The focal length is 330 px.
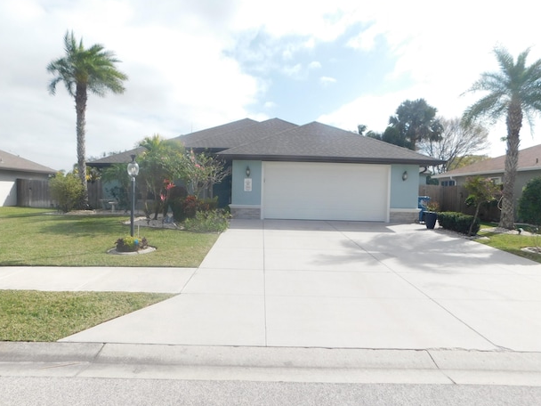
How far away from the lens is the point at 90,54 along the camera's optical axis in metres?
15.7

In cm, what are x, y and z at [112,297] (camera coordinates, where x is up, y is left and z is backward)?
(-142, 237, -495)

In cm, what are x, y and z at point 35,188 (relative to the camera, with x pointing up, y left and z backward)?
(93, 1493, -2088)

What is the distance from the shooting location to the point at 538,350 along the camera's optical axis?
385cm

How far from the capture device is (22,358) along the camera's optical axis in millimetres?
3457

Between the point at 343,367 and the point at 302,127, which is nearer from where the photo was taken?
the point at 343,367

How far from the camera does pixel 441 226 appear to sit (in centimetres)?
1326

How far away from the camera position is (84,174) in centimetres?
1656

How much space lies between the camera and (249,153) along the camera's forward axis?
13.7 metres

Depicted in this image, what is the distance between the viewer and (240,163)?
558 inches

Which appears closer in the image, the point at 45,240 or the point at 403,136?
the point at 45,240

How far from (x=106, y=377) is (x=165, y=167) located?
373 inches

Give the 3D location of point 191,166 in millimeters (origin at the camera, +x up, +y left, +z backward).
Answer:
(1325, 2896, -12176)

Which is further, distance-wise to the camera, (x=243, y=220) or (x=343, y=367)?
(x=243, y=220)

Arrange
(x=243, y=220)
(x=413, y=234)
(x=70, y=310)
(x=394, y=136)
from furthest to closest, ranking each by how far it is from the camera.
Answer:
1. (x=394, y=136)
2. (x=243, y=220)
3. (x=413, y=234)
4. (x=70, y=310)

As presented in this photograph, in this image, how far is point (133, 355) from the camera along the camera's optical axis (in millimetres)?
3542

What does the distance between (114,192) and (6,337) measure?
14.3m

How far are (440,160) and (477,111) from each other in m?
2.75

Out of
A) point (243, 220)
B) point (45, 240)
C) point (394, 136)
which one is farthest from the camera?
point (394, 136)

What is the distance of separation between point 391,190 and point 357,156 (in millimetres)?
2306

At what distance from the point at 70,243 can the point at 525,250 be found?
492 inches

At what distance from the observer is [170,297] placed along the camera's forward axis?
16.7 feet

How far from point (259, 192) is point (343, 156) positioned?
12.5 feet
